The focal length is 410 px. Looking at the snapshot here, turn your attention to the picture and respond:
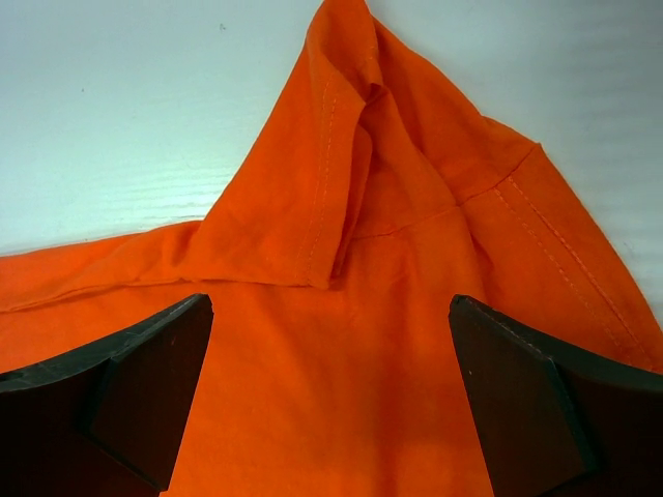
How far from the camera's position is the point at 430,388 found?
193mm

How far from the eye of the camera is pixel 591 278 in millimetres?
177

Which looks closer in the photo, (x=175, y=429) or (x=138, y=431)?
(x=138, y=431)

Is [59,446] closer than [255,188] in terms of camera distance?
Yes

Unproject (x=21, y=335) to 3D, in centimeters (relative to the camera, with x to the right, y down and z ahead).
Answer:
(-19.3, 5.6, 25.4)

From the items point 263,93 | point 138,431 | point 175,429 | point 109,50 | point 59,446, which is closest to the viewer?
point 59,446

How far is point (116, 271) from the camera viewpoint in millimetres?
224

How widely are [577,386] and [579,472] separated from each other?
0.049ft

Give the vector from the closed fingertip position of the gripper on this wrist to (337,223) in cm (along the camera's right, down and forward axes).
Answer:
(0.4, -3.2, 4.2)

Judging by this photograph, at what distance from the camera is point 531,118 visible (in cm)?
19.1

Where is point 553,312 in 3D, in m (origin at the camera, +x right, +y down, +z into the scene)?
(0.101, 0.029, 0.182)

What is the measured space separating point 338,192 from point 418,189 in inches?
1.42

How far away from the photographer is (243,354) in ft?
0.711

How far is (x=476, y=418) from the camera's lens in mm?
121

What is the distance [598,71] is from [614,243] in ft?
0.260

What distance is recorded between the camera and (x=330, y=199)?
19.1 cm

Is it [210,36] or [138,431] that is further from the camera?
[210,36]

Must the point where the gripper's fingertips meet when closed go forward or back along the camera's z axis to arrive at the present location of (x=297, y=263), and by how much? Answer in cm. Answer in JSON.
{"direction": "forward", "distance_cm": 5.2}

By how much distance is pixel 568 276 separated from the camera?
0.590ft

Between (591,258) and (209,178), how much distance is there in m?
0.194

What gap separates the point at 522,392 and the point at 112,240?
0.749ft

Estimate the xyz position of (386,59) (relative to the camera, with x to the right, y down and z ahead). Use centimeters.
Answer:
(2.9, -9.2, 20.0)

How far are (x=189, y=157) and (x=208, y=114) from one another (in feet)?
0.089

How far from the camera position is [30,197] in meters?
0.260

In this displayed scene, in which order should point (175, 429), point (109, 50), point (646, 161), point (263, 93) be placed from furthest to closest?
1. point (109, 50)
2. point (263, 93)
3. point (646, 161)
4. point (175, 429)

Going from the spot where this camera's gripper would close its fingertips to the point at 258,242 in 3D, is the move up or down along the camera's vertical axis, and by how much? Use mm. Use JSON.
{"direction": "up", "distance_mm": 23}

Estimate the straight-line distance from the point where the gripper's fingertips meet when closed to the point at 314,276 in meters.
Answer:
0.050
